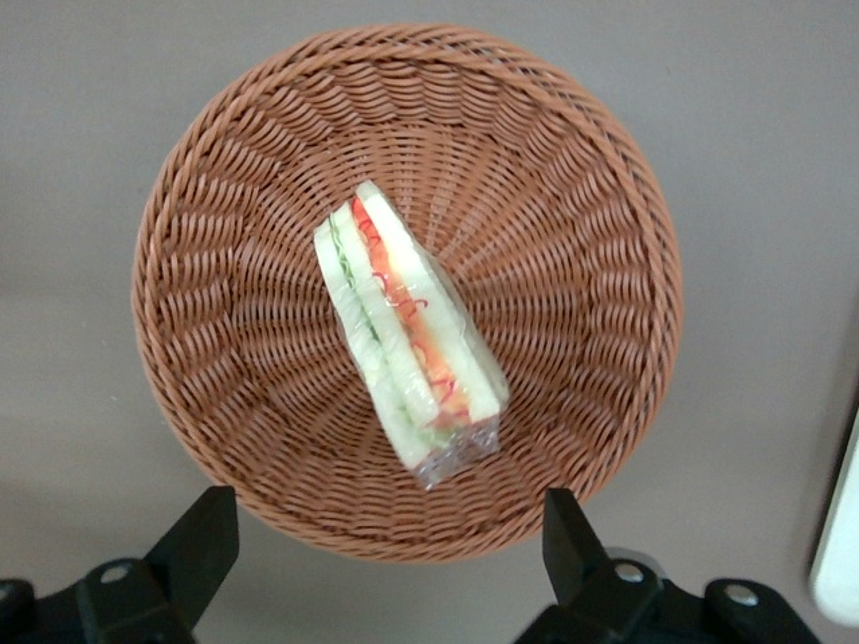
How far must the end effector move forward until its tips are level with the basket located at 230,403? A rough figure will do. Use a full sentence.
The remaining forward travel before the fingers are even with the basket located at 230,403 is 15 cm.
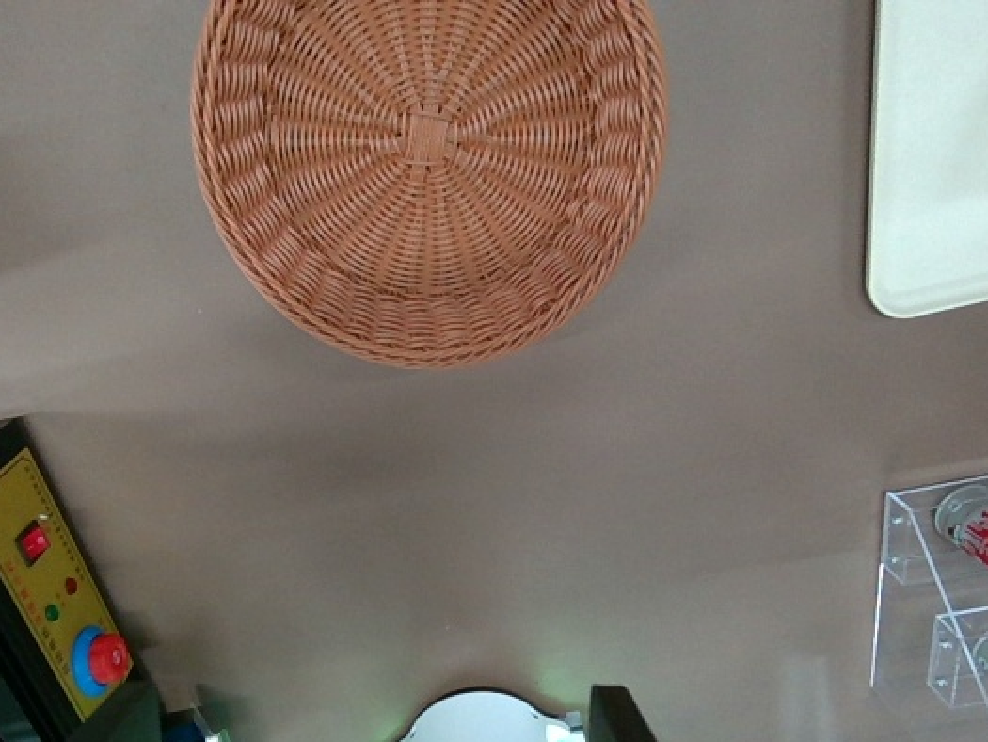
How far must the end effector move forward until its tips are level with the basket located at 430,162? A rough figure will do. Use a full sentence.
The remaining forward travel before the fingers are even with the basket located at 430,162 is 37 cm.
